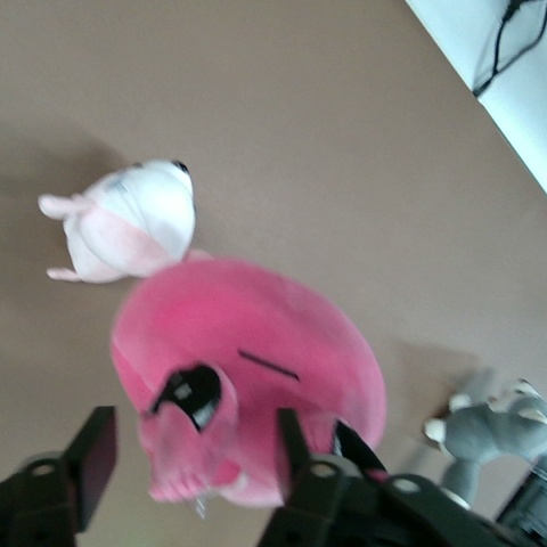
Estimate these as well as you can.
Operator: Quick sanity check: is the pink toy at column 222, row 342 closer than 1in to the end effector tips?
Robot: no
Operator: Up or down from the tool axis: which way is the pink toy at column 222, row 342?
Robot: up
